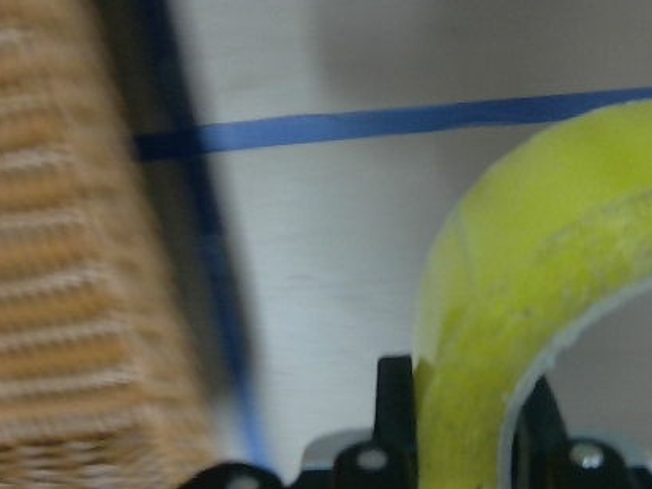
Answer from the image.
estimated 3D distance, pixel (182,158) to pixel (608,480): 20.5cm
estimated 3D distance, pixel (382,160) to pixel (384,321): 6.8cm
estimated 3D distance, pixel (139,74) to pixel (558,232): 18.6cm
